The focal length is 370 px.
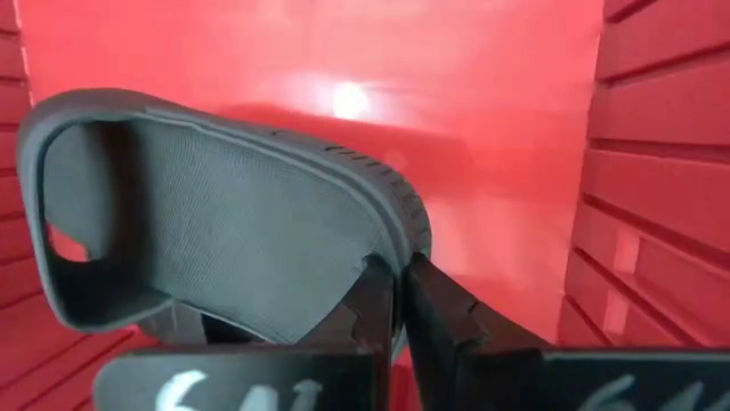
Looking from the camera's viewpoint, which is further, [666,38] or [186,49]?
[186,49]

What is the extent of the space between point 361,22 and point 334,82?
0.041 metres

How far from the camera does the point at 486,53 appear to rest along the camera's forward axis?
22.4 centimetres

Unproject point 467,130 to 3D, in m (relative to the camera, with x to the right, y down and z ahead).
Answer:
(0.063, -0.050, 0.234)

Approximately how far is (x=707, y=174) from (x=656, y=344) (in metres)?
0.074

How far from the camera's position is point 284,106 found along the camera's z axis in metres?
0.253

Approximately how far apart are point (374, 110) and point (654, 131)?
0.150 meters

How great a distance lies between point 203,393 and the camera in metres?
0.035

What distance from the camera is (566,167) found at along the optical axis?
227mm

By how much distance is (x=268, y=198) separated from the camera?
0.455 ft

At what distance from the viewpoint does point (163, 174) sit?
0.510 ft

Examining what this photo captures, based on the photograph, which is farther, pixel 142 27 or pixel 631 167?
pixel 142 27

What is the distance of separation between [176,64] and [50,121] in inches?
6.06

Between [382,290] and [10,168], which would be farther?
[10,168]

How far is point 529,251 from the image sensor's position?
0.790 ft

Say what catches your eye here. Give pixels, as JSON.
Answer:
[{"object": "strap", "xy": [30, 206]}]

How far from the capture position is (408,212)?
0.112m

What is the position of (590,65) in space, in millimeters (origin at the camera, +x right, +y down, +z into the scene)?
(130, -84, 214)
